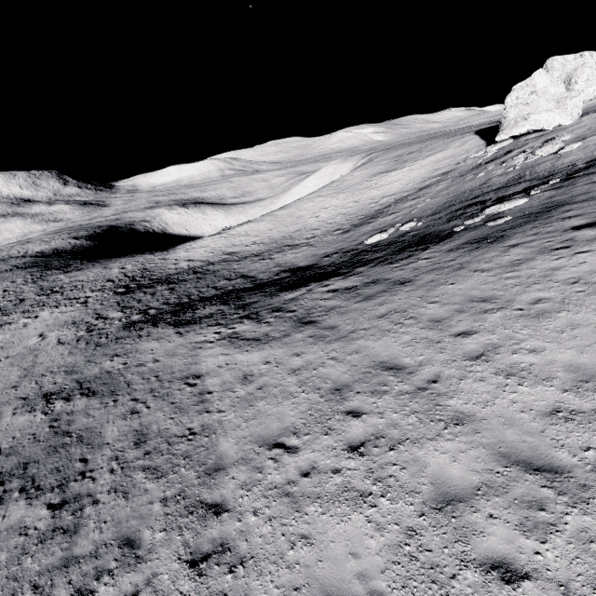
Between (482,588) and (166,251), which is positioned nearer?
(482,588)

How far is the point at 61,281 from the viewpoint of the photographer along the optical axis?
44.4m

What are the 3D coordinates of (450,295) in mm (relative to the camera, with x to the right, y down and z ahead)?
(5764, -88, 11281)

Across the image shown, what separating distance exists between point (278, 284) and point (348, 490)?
17.4 metres

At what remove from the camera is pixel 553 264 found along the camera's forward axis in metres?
10.3

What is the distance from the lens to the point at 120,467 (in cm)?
978

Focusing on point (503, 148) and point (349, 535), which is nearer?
point (349, 535)

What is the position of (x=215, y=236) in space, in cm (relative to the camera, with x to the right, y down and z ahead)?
(-1472, -1106, 5322)

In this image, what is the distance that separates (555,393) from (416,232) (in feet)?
53.2

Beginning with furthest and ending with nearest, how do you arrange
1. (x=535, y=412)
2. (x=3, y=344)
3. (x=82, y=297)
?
(x=82, y=297) > (x=3, y=344) > (x=535, y=412)

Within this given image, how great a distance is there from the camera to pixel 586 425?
5.88m

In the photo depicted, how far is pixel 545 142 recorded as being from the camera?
89.3ft

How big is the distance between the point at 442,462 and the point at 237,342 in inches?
433

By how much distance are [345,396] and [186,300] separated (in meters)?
21.3

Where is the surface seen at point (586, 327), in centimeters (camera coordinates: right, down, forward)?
(741, 75, 766)

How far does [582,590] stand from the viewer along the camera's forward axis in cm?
418

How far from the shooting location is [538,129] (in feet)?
106

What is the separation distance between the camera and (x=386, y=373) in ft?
30.0

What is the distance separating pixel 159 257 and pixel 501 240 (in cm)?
4701

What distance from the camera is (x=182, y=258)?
147 ft

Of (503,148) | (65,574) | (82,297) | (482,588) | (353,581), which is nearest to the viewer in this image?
(482,588)

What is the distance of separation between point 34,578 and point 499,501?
10.7 metres
